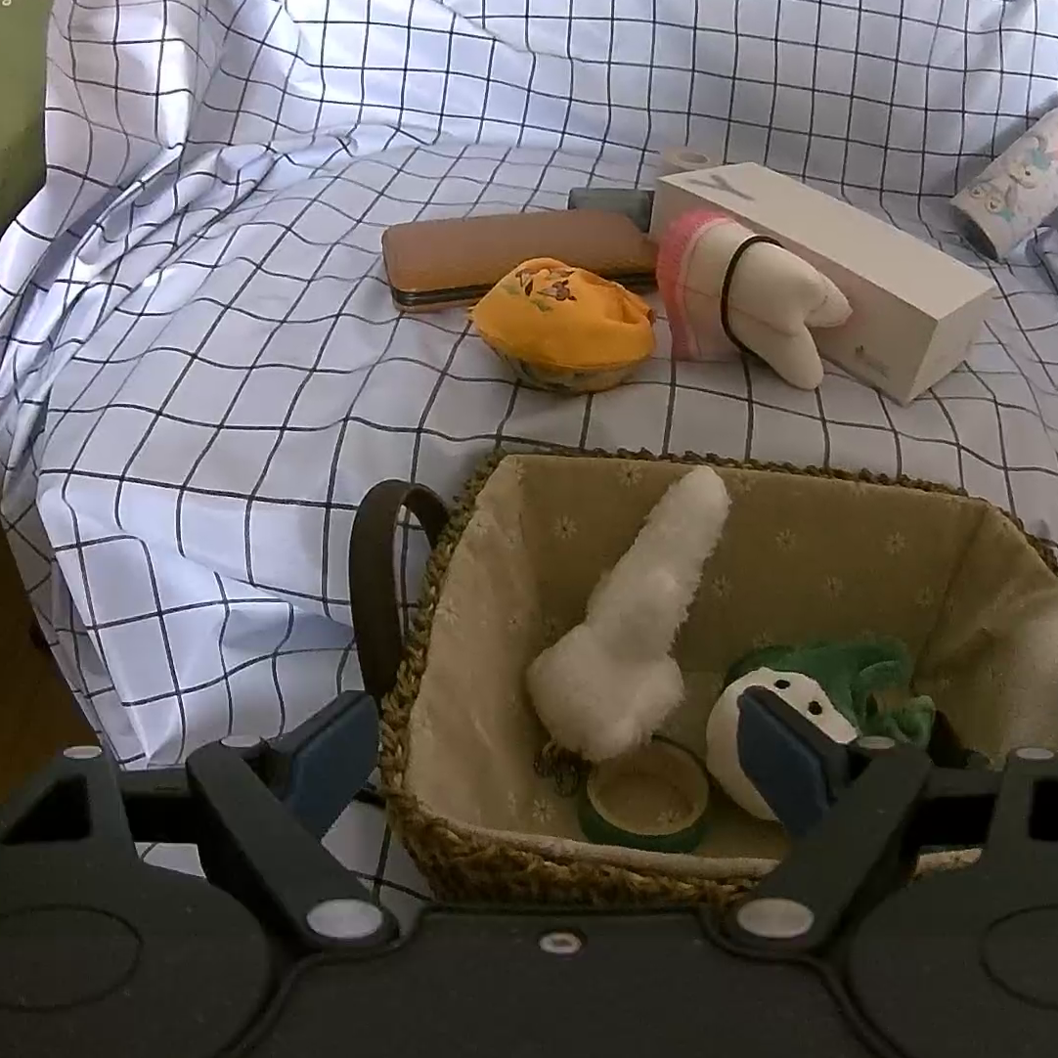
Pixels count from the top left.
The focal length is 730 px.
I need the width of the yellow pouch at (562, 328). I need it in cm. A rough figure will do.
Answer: 7 centimeters
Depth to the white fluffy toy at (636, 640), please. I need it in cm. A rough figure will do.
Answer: 24 centimeters
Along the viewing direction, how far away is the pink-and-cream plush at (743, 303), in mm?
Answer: 286 millimeters
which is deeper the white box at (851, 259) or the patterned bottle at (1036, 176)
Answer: the patterned bottle
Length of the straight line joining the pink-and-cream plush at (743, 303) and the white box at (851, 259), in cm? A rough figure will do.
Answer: 8 centimeters
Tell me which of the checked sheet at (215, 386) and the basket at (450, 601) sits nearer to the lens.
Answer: the basket
